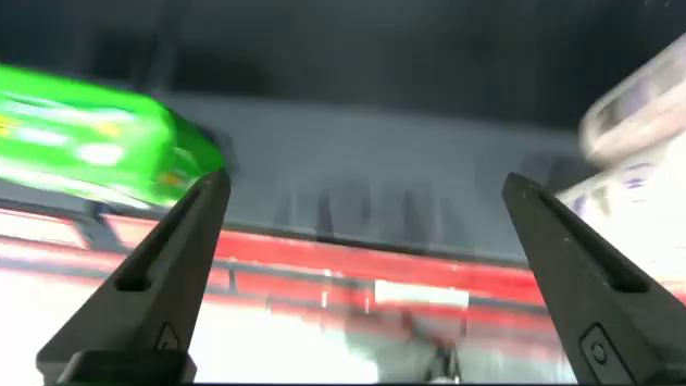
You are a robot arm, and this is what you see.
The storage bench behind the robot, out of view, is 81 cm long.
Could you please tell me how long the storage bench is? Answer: 81 cm
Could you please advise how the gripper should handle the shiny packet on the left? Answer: Grasp it gently around its body so that the packaging isn't crushed or torn.
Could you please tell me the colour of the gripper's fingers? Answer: The gripper's fingers are dark grey or black.
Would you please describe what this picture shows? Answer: Two dark gripper fingers reach towards a dark shelf-like surface with a shiny green packet on the left, pale packaged items on the right and a red strip along the front edge.
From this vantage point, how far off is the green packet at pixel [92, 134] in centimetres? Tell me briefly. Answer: Approximately 23.9 cm.
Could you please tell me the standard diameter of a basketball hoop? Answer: About 18 inches (46 cm)
